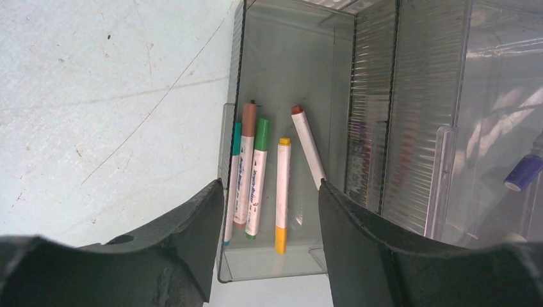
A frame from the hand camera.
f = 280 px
Input: How far is the yellow cap at 280,230 laterally from where the fingertips are?
Output: Right 0.8cm
Input: How far must the arm move sideways so the gripper is aligned with the marker at 283,147?
Output: Right 1.2cm
Input: From the camera, how far is the marker at 283,147?
Output: Approx. 27.0cm
Input: Looking down the gripper's axis, how far ahead of the tips is the yellow cap at 280,230?
Output: Approx. 4.0cm
Input: What left-right shift would put the TCP in line with the green cap at 262,129?
Output: Left 0.8cm
